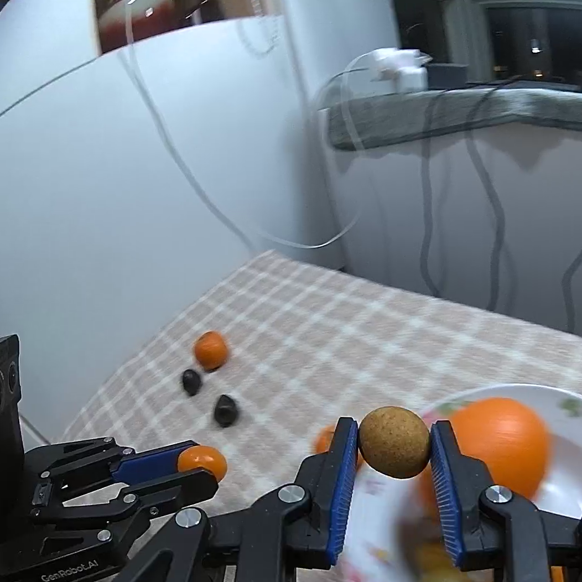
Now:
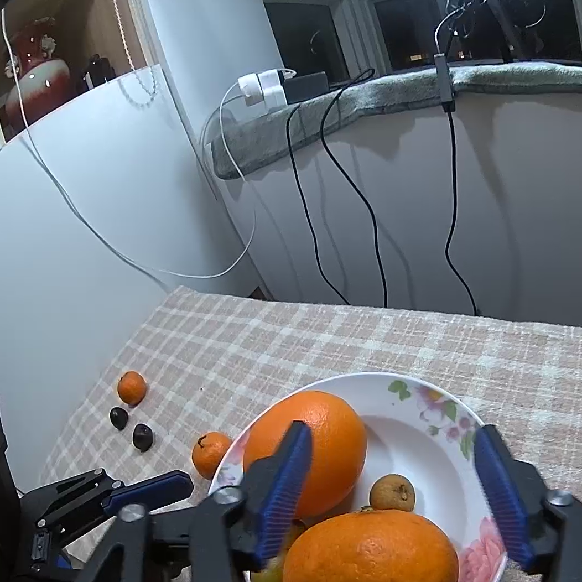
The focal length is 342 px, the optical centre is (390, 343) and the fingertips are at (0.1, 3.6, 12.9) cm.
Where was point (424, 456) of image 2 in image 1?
[580, 473]
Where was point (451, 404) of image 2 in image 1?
out of view
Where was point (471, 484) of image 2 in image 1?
out of view
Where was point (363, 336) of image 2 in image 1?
[504, 344]
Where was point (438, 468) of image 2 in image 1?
out of view
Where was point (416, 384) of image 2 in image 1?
out of view
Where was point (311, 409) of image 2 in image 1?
[506, 417]
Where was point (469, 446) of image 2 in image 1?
out of view
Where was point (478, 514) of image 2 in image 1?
out of view
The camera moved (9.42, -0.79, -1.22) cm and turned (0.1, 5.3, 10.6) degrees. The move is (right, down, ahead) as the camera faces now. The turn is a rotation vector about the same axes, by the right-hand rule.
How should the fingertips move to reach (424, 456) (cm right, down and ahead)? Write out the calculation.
In image 1: (580, 473)
Lens distortion: too large to triangulate
Depth by eye: about 19.1 cm
Right of the camera: about 2.0 cm
Down from the camera: about 6.6 cm
Offset = (right, down, depth) - fingertips = (2.0, 6.6, 19.1) - (0.1, 3.6, 12.9) = (1.9, 3.0, 6.2) cm
Would the fingertips close on that exact spot? no
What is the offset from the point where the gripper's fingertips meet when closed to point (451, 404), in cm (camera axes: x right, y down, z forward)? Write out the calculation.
In image 1: out of view, so can't triangulate
Depth by eye: about 19.0 cm
Right of the camera = (x - centre x) * depth / focal length = (451 - 390) * 19.0 / 342 = 3.4 cm
Down from the camera = (y - centre y) * depth / focal length = (404 - 343) * 19.0 / 342 = 3.4 cm
Offset = (right, down, depth) - fingertips = (3.4, 3.4, 19.0) - (0.1, 3.6, 12.9) = (3.3, -0.2, 6.1) cm
Would the fingertips close on that exact spot? no
